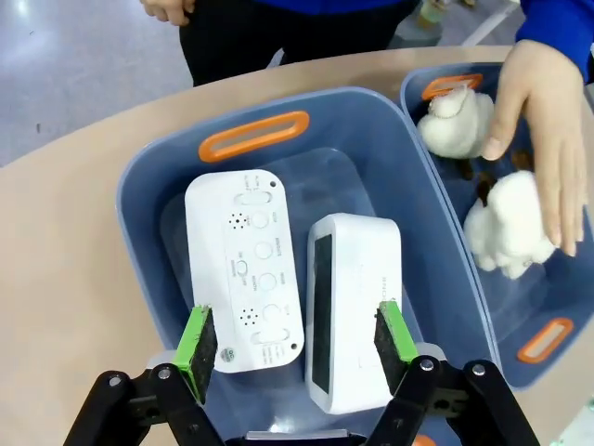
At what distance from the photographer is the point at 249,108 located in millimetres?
200

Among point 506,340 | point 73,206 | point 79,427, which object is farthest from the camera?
point 506,340

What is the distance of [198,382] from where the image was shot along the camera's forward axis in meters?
0.105

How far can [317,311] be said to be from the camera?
0.745ft

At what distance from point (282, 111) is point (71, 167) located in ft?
0.657

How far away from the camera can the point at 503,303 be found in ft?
1.035

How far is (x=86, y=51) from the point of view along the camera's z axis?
1.109 meters

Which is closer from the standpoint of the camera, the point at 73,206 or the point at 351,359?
the point at 351,359

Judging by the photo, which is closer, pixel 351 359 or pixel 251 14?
pixel 351 359

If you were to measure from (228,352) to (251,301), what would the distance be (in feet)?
0.122

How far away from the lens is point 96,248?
0.251m

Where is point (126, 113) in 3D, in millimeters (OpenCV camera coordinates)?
(-159, -107, 275)

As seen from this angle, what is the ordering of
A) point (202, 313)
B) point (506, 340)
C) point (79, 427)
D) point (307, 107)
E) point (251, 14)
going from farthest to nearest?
point (251, 14) > point (506, 340) > point (307, 107) > point (202, 313) > point (79, 427)

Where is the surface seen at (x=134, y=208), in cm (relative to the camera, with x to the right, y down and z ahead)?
(-10.2, -1.2, 19.4)

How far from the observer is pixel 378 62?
34.4 cm

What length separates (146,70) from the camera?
1.152 m

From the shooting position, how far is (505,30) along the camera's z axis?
1608mm

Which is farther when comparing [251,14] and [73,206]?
[251,14]

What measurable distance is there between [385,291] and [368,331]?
0.028 m

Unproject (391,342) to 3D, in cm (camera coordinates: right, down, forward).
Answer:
(3.5, 4.3, 11.8)

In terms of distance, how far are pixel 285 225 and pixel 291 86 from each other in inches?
6.45

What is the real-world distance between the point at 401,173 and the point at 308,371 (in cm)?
16.8

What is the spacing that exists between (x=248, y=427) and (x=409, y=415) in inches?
8.65
